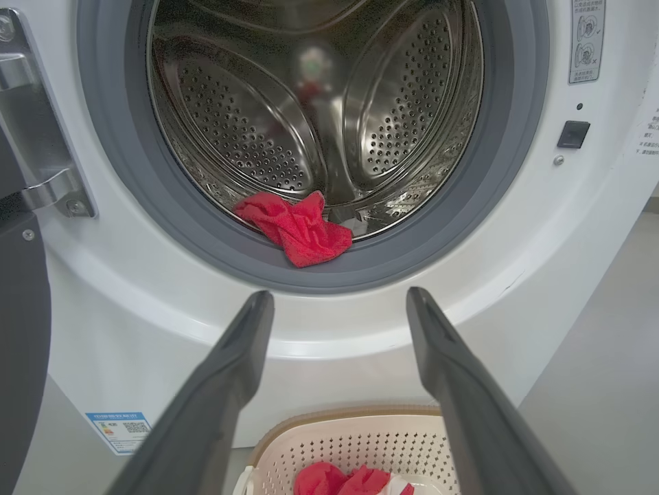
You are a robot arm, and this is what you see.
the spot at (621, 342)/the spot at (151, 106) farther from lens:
The spot at (621, 342)
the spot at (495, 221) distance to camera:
0.32 m
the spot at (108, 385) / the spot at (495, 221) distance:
0.46 m
